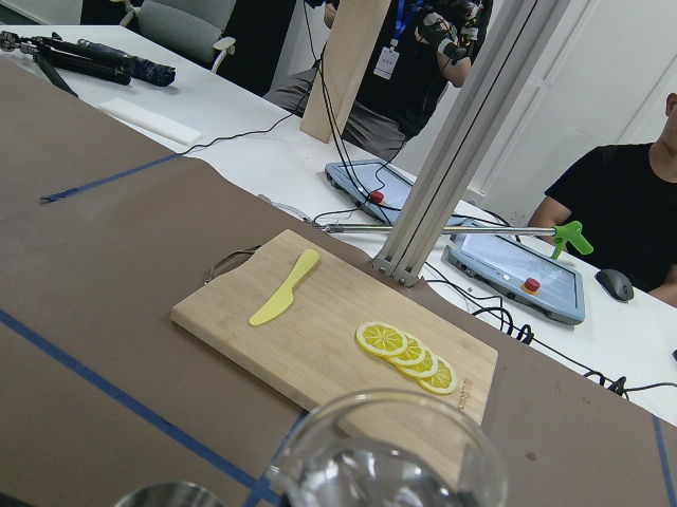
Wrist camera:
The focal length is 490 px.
Which is more close to camera, the point at <147, 293> or the point at <60, 470>? -> point at <60, 470>
As seen in the photo, which lies farther from the camera: the point at <208, 80> or the point at <630, 137>? -> point at <630, 137>
What's the straight distance from the point at <655, 195> over to the point at <60, 470>? (Unit: cm) -> 160.6
I'd like the distance from the camera to the point at <655, 195>. (Unit: cm) -> 144.3
Tell me how far into the scene the point at <333, 308> sits, measured from the camera. (Unit: cm) -> 58.2
